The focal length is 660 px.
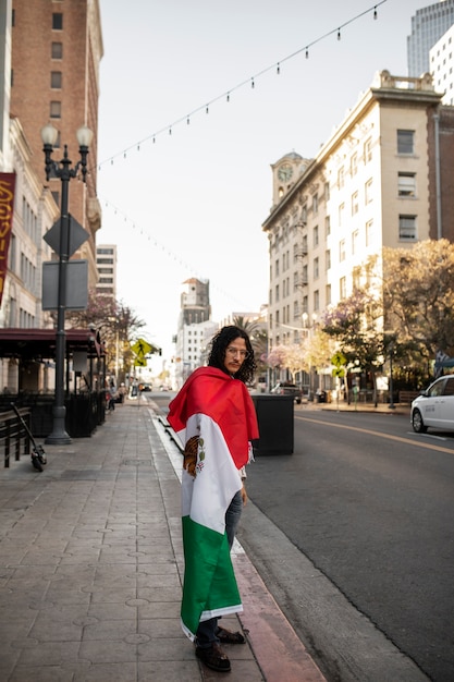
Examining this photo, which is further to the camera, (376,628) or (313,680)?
(376,628)

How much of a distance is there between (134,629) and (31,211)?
4288 centimetres

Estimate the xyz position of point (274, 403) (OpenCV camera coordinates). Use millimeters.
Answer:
(954, 1246, 13141)

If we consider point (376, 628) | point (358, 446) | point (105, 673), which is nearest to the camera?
point (105, 673)

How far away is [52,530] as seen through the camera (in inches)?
247

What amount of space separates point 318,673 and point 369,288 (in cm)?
3649

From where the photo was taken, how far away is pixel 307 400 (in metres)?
54.8

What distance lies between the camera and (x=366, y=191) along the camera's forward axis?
48.4 m

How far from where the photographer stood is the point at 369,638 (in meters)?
3.91

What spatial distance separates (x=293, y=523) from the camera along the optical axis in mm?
7203

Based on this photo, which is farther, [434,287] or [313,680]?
[434,287]

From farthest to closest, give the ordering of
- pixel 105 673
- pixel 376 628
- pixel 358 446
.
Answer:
pixel 358 446, pixel 376 628, pixel 105 673

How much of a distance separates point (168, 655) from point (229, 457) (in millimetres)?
1075

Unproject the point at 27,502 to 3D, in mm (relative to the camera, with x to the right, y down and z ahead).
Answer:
(-2299, 1866, 7617)

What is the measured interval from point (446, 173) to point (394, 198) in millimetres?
4881

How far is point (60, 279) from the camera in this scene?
50.4 feet

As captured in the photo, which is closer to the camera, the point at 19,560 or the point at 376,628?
the point at 376,628

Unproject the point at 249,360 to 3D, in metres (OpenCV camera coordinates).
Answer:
(0.14, 0.12, 4.12)

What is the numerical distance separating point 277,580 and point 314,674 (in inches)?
73.9

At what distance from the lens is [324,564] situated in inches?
219

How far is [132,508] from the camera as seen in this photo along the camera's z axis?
737 cm

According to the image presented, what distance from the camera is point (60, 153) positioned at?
70375 mm

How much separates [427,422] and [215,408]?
50.4 feet
